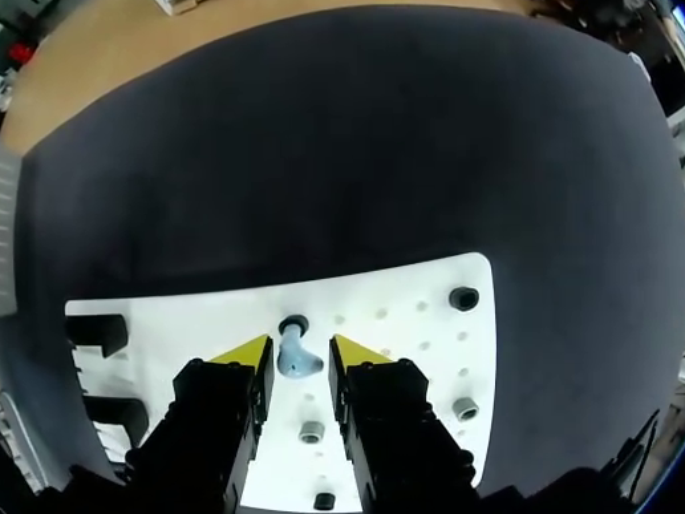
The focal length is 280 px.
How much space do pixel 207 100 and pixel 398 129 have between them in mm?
122

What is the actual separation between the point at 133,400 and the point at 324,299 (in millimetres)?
152

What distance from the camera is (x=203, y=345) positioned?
135 mm

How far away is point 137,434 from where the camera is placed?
0.107m

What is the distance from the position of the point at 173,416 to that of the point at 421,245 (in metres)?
0.125

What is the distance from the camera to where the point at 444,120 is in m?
0.136

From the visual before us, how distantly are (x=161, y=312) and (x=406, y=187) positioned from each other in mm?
153

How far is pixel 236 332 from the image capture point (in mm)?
134

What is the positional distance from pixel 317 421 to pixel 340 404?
63 mm

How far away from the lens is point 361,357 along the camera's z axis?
95 mm

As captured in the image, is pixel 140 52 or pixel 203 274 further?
pixel 140 52

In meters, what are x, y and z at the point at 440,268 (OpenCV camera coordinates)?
(0.047, 0.006, 0.129)

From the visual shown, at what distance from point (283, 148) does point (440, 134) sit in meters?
0.086

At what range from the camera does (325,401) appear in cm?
13.1

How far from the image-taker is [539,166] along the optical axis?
132mm

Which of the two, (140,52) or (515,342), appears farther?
(140,52)

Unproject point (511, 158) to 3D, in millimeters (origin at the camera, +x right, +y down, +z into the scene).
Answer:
(99, -54, 134)

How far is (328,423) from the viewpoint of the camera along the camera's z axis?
0.428ft

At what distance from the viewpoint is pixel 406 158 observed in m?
0.137

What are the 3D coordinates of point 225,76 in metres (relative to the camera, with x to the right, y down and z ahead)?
(-0.075, -0.120, 0.146)
